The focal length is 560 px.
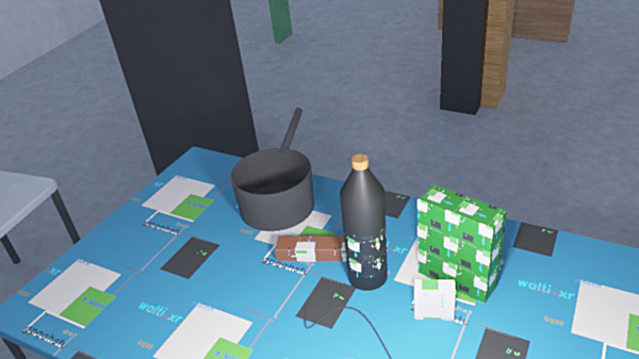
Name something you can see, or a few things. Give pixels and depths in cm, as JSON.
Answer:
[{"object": "box", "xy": [310, 248], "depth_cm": 125.6}, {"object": "bottle", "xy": [364, 227], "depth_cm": 108.0}]

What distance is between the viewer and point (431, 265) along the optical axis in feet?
3.83

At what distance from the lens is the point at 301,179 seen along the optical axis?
4.867ft

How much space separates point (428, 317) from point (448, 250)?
0.14 m

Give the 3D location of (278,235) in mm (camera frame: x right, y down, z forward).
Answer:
(-98, 137, 1357)

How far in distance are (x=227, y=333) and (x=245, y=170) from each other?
0.46 m

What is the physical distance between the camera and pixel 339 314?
3.747ft

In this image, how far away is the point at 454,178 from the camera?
2486 mm

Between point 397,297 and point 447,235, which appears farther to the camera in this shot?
point 397,297

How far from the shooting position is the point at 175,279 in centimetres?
127.3

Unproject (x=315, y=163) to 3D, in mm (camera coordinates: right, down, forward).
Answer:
(-16, -77, 2689)

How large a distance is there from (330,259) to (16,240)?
5.804 feet

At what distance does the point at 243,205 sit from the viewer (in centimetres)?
135.6

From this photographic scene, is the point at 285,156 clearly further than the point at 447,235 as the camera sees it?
Yes

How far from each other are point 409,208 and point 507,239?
249 millimetres

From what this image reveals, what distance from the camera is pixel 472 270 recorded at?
1.09 m

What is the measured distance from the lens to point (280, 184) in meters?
1.52

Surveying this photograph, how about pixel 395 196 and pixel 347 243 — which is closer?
pixel 347 243
